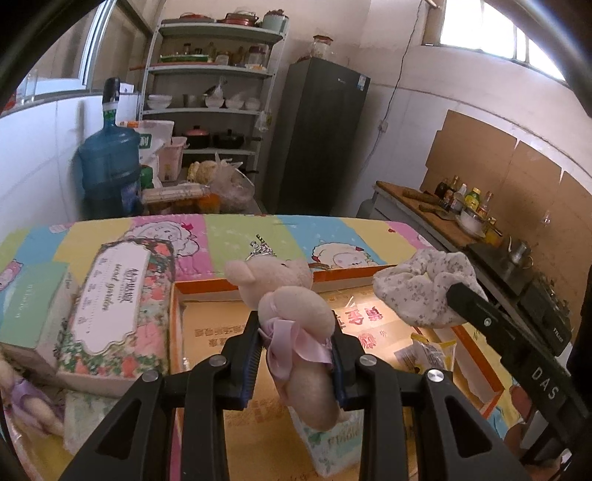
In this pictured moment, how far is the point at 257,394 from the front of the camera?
150 millimetres

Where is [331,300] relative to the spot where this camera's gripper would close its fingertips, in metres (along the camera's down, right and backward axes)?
(0.011, 0.042, -0.117)

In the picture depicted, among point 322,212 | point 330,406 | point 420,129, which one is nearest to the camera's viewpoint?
point 330,406

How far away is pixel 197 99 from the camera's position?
1301mm

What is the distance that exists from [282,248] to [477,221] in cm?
100.6

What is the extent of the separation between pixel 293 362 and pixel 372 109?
7.127ft

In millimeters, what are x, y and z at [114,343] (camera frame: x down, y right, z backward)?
(51, -108, -98)

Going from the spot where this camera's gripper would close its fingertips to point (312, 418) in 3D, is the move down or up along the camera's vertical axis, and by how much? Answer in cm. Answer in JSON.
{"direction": "down", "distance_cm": 3.0}

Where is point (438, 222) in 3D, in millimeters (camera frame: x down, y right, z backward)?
(-152, 612, -814)

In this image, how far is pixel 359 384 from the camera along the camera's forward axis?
0.231 feet

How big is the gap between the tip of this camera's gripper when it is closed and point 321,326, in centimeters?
4.0

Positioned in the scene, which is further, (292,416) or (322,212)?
(322,212)

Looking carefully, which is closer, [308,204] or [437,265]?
[437,265]

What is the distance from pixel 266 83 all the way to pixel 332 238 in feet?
5.592

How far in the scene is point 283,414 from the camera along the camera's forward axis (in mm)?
141

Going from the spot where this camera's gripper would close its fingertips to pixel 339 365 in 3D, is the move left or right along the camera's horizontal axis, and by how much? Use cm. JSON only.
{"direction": "right", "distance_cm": 1.7}

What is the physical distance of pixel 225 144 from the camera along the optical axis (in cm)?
159.4

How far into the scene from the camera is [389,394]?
59 mm

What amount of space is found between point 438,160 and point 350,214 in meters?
1.015

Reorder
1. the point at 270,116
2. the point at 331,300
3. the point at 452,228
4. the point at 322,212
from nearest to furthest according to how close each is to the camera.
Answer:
the point at 331,300 < the point at 452,228 < the point at 270,116 < the point at 322,212

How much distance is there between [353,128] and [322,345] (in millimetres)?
1935

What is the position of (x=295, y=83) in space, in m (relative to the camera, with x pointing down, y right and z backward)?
(-1.389, 0.010, -1.409)

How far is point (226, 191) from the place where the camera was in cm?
88.5

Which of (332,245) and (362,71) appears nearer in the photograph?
(332,245)

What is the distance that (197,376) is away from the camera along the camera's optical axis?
67 mm

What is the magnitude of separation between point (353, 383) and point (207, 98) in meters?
1.845

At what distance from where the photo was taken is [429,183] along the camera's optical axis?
1.281 m
